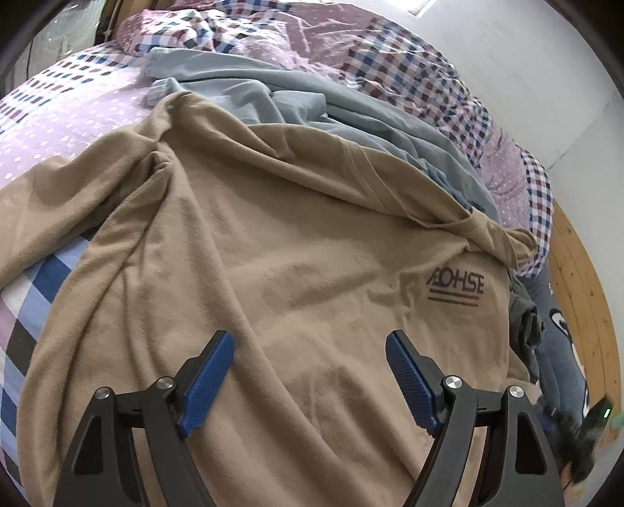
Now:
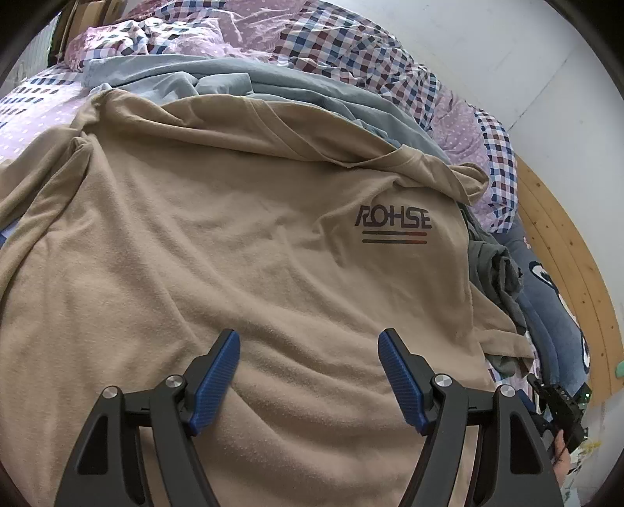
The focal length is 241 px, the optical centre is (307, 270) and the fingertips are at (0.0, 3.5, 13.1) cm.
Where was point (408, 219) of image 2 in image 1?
[468, 283]
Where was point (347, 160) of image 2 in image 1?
[426, 220]
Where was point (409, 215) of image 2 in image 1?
[470, 279]
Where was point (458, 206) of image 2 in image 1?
[506, 269]
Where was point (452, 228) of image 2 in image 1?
[500, 294]
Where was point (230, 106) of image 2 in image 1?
[327, 146]
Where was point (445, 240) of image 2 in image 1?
[493, 305]
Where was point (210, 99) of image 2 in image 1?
[305, 132]
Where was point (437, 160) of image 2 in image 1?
[499, 227]
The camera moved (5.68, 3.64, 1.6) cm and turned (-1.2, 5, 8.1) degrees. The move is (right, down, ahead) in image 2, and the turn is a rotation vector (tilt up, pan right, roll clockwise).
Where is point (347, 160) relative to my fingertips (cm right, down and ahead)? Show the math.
Match in image 1: (426, 220)
Lens distortion: too large to triangulate
Estimated depth ≈ 22.4 cm
Right of the camera ≈ 4.1 cm
Down from the camera ≈ -11.2 cm
Offset = (right, down, depth) - fingertips = (4.1, -11.2, 22.4) - (0.0, 3.5, 13.1) = (4.1, -14.7, 9.3) cm
Is that point where the fingertips would close? no
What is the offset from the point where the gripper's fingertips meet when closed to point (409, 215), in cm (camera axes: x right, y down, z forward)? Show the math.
Match in image 1: (470, 279)
Lens distortion: too large to triangulate
Estimated depth ≈ 21.8 cm
Right of the camera ≈ 10.1 cm
Down from the camera ≈ -5.5 cm
Offset = (right, down, depth) - fingertips = (10.1, -5.5, 21.8) - (0.0, 3.5, 13.1) = (10.1, -9.0, 8.7) cm
Is that point where the fingertips would close? no
